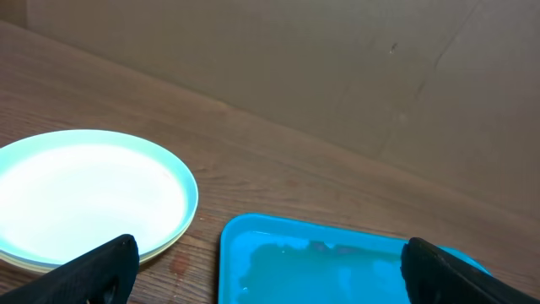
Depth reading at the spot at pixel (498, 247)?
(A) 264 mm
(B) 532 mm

(B)

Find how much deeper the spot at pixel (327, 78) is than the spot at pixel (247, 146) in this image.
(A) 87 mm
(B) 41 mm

(A)

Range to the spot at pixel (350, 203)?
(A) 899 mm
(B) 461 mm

(B)

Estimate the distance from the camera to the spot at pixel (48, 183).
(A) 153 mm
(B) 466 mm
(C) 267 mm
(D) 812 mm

(C)

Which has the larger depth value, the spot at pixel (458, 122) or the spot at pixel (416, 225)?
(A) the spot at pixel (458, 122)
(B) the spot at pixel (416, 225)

(A)

